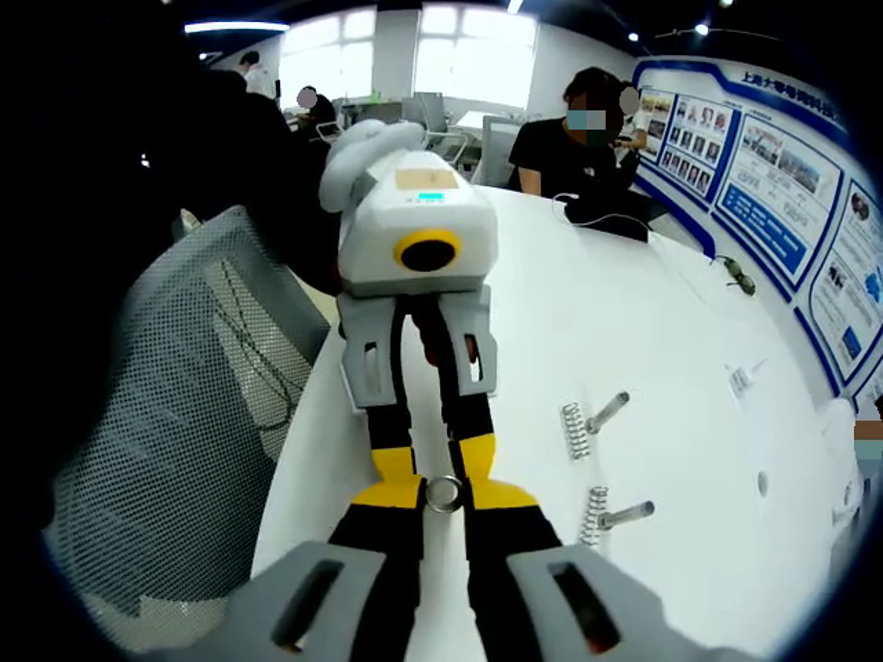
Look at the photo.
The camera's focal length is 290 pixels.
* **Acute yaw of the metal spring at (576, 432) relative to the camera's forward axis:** 7 degrees
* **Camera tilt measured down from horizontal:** 48 degrees
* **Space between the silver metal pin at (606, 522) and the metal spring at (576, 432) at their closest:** 56 millimetres
